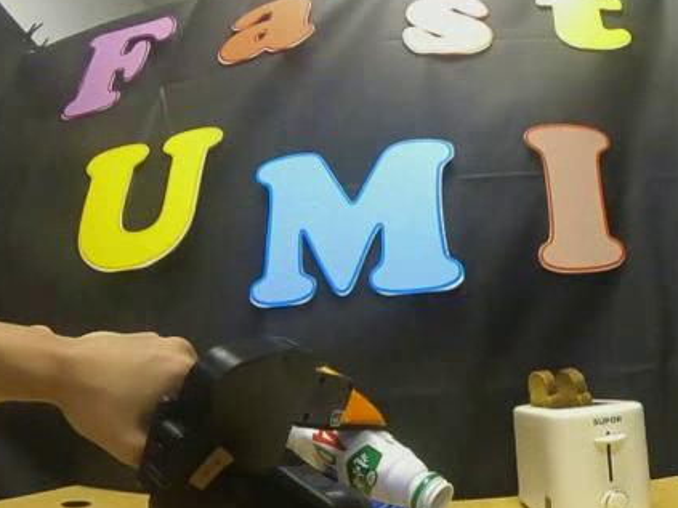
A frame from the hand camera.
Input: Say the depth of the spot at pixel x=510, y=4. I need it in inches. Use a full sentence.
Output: The distance between the lens and the spot at pixel x=510, y=4 is 41.7in.
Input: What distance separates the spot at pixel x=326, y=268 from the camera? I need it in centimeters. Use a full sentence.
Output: The estimated depth of the spot at pixel x=326, y=268 from the camera is 86.0cm.
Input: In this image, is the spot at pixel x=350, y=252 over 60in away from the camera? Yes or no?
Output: no
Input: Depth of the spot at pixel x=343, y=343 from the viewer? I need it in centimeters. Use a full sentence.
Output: From the viewpoint of this photo, the spot at pixel x=343, y=343 is 81.4cm away.
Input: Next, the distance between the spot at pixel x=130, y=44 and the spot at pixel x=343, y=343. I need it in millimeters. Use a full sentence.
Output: In the real scene, the spot at pixel x=130, y=44 and the spot at pixel x=343, y=343 are separated by 1191mm, point to point.
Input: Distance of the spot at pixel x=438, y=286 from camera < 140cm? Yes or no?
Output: yes
